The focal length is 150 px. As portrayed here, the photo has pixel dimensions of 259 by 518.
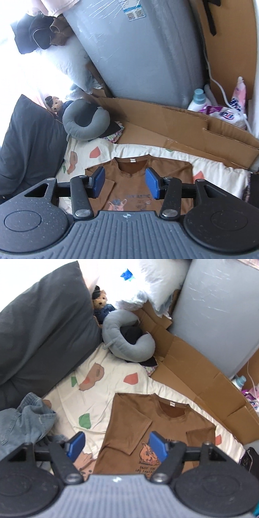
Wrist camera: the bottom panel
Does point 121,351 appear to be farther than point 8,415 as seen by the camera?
Yes

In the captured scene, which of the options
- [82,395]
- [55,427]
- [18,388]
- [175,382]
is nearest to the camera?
[18,388]

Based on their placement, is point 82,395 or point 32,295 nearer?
point 32,295

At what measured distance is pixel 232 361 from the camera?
583mm

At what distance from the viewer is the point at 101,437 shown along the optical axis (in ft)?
1.82

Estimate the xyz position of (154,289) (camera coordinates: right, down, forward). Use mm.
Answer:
(123, -453, 546)

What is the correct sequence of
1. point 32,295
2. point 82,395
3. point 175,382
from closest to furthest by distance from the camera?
1. point 32,295
2. point 82,395
3. point 175,382

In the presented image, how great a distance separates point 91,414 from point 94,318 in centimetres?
44.7

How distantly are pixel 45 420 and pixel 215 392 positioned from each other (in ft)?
2.67

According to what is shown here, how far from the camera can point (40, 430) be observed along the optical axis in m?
0.41

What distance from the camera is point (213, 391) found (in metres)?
0.70

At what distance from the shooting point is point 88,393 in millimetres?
640

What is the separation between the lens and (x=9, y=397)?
428 mm

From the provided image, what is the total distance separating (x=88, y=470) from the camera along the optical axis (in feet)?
1.54

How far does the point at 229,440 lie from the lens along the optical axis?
2.115 ft

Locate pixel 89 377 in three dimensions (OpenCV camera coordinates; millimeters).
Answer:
(-188, -54, 673)

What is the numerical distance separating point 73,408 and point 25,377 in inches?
9.63

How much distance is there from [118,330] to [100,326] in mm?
101

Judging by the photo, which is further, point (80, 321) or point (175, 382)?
point (175, 382)

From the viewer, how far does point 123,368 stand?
0.69m

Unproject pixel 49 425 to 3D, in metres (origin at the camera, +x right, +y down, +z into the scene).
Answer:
(-0.283, 0.130, 0.451)

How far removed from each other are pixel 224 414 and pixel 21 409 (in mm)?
986

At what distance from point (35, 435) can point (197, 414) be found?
0.73 metres
